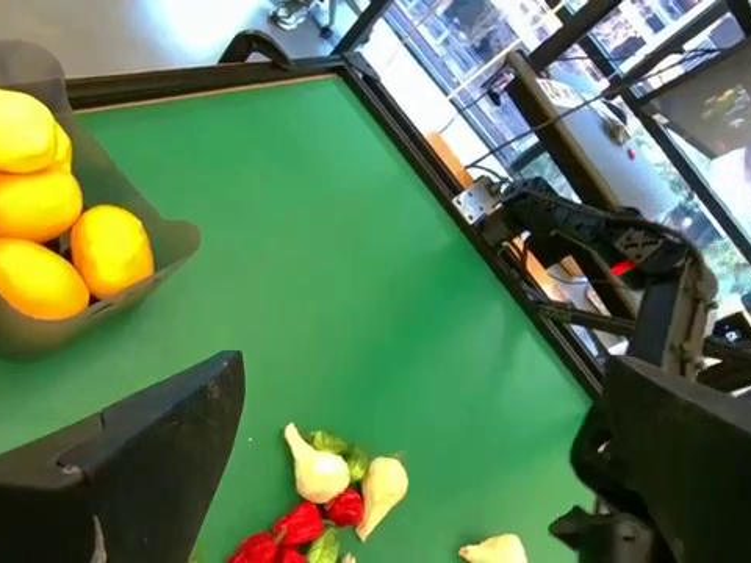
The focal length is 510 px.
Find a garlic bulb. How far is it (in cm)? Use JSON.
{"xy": [319, 466], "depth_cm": 40.1}
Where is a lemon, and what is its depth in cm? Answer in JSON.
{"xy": [35, 279], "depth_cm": 30.6}
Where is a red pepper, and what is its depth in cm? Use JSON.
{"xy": [299, 526], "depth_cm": 38.6}
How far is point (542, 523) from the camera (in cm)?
59.7
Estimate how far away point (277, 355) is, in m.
0.47
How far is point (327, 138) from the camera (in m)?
0.70
